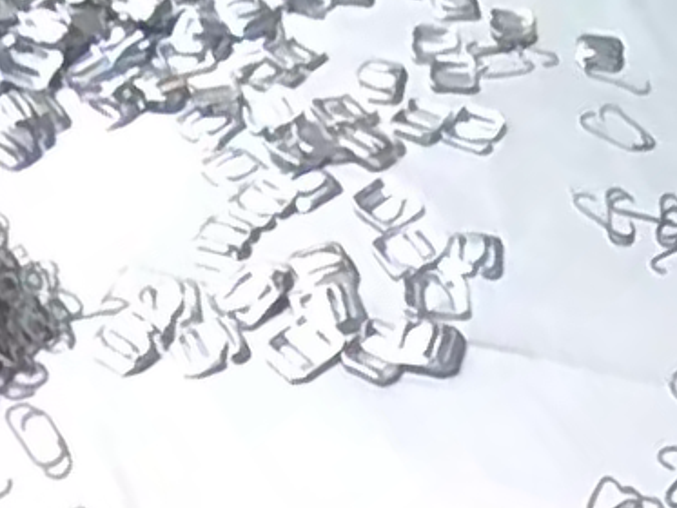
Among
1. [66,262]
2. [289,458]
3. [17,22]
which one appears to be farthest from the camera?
[17,22]

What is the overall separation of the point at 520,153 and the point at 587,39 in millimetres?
130

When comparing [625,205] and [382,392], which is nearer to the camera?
[382,392]

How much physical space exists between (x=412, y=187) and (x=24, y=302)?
21.6cm

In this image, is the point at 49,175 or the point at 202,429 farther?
the point at 49,175

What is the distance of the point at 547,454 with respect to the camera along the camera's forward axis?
51.7cm

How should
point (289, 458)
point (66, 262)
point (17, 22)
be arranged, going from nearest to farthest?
point (289, 458) < point (66, 262) < point (17, 22)

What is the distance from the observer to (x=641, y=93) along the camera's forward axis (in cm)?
70.3

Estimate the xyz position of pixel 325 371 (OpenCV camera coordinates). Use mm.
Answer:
(-6, 57, 553)

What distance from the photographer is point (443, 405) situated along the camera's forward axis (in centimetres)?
53.6

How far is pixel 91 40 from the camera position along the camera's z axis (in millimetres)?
736

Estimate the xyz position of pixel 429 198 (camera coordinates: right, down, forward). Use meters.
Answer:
(0.052, -0.031, 0.640)

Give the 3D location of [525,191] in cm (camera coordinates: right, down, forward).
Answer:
(10.8, -3.6, 64.6)

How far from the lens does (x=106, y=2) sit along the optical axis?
29.65 inches

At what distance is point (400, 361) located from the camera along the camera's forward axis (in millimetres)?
554

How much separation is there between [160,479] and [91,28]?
1.112ft

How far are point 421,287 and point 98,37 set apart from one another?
285 millimetres

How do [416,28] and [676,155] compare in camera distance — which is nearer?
[676,155]

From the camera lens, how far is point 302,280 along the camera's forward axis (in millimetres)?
596

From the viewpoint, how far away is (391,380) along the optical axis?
1.800 ft

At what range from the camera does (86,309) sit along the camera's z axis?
587 mm

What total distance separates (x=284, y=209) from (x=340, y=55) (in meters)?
0.150

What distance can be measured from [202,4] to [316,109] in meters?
0.125
